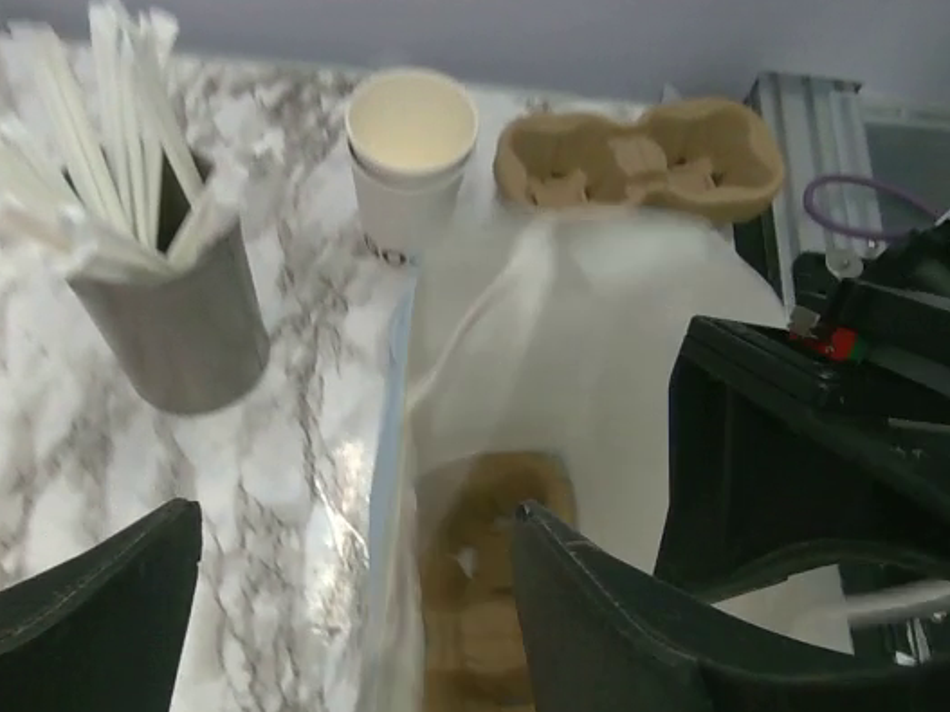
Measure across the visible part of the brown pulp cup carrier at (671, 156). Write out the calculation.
Actual size ≈ 21.4 cm
Endpoints: (498, 142), (783, 166)
Apparent size = √((783 - 498)² + (166 - 142)²) = 286 px
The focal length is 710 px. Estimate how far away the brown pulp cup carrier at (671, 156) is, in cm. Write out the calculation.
Depth = focal length × actual size / apparent size = 710 × 21.4 / 286 = 53.1 cm
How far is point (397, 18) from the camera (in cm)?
64.6
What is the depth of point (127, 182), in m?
0.414
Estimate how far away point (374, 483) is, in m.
0.489
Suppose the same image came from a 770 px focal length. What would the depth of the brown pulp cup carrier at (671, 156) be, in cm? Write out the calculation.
Depth = focal length × actual size / apparent size = 770 × 21.4 / 286 = 57.6 cm
